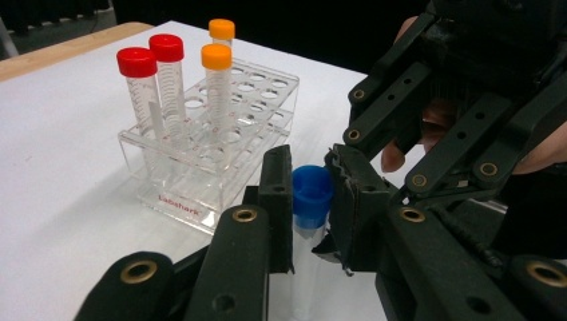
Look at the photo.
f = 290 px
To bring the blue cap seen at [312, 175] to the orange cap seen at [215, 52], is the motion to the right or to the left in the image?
Left.
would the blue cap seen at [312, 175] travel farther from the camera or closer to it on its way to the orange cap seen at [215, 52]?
Farther.
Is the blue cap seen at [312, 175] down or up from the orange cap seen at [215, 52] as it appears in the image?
Down.
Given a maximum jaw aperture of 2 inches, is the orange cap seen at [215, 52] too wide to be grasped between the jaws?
No.
